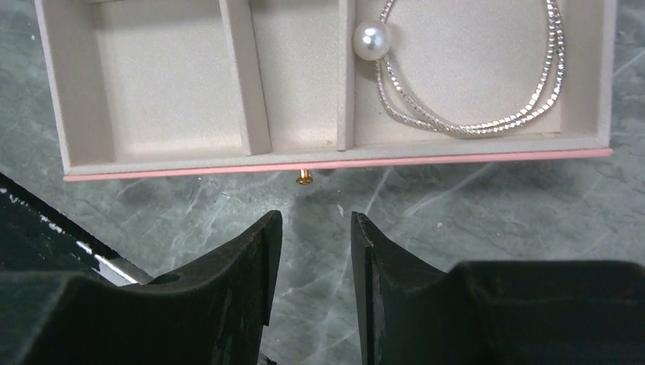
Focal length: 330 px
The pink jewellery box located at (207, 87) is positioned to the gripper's left.
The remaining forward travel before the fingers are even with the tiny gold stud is 0.4 inches.
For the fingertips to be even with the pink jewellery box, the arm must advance 2.2 inches.
